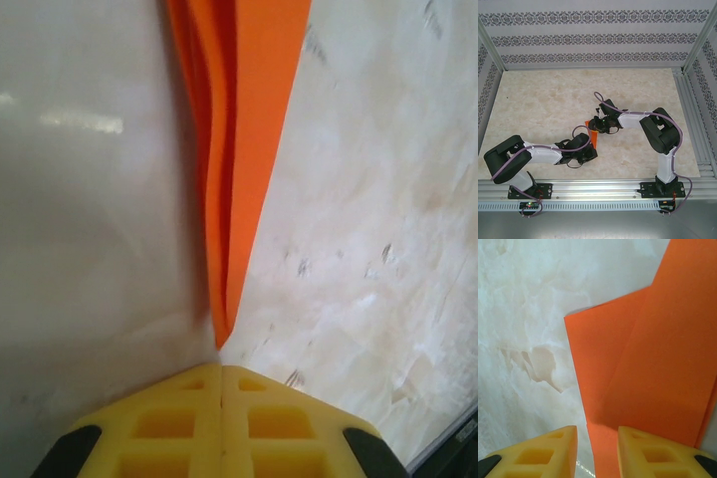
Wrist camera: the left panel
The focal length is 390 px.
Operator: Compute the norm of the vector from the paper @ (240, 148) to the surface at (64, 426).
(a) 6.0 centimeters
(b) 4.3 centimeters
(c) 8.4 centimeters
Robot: a
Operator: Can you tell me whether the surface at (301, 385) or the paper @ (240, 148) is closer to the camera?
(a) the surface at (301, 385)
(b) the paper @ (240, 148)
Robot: b
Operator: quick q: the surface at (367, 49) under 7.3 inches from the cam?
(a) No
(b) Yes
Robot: b
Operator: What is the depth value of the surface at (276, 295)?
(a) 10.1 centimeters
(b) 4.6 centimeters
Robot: a
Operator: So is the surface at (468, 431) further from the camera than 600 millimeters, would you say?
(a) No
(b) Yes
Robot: a
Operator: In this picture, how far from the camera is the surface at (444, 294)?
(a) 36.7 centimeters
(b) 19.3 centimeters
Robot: b
